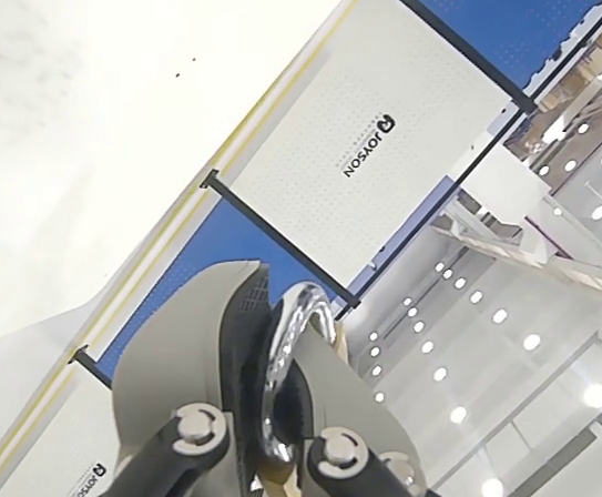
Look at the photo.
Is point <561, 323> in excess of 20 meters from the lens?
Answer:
no
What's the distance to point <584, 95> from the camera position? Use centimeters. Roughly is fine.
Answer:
Point <584, 95> sits about 972 centimeters away.
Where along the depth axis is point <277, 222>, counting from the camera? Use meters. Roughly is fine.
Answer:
Close to 3.28 meters.
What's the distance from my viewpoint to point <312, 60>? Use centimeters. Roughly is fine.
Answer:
Roughly 314 centimeters.
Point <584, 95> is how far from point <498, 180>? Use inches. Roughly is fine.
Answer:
110 inches
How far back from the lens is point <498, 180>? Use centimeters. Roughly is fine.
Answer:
Maybe 846 centimeters.
